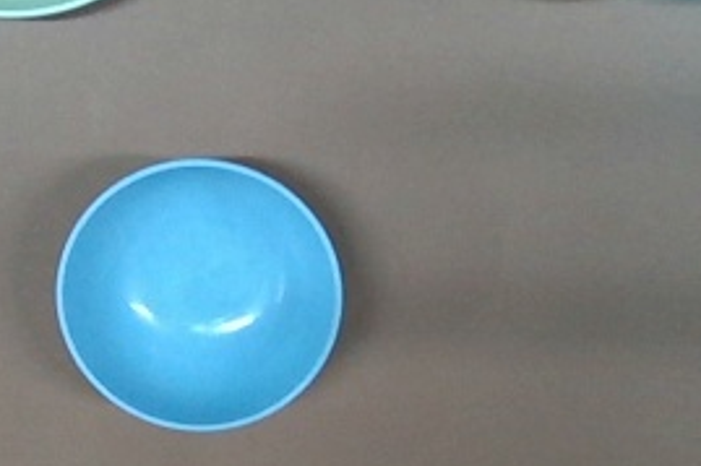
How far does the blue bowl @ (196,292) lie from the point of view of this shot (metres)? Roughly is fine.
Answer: 0.52 metres
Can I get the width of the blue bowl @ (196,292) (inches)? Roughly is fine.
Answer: 5 inches
